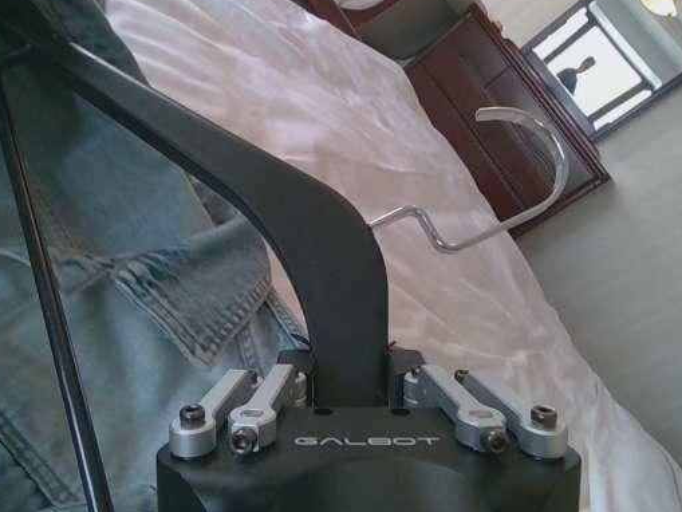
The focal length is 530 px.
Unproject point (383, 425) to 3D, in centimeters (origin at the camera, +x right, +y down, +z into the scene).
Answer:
(1.1, 4.2, 13.1)

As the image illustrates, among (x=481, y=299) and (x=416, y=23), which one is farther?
(x=416, y=23)

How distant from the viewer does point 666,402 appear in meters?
3.00

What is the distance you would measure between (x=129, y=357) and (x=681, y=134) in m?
3.25

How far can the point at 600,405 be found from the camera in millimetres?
1169

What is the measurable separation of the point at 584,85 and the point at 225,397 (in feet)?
10.94

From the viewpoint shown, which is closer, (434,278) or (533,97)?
(434,278)

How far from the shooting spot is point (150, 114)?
0.24m

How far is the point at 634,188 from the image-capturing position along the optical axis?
2.96 metres

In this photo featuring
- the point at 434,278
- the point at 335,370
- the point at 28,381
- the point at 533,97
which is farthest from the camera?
the point at 533,97

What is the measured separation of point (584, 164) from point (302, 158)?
2.34m

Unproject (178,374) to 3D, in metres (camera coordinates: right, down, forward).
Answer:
(-0.104, 0.076, 0.335)

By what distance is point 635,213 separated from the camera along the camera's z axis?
9.743ft

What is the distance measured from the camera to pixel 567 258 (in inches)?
124.59

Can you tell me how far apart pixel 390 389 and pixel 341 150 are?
60.6 cm

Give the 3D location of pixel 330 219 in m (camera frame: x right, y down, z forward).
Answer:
(-0.004, -0.015, 0.212)

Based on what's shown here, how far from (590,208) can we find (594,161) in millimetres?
556

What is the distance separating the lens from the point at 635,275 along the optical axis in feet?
9.85

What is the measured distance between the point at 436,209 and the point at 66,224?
0.77 meters

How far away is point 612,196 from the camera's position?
301.4cm

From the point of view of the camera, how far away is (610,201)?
9.924 feet

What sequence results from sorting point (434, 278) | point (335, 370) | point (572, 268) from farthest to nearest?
1. point (572, 268)
2. point (434, 278)
3. point (335, 370)

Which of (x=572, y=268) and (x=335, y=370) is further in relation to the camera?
(x=572, y=268)
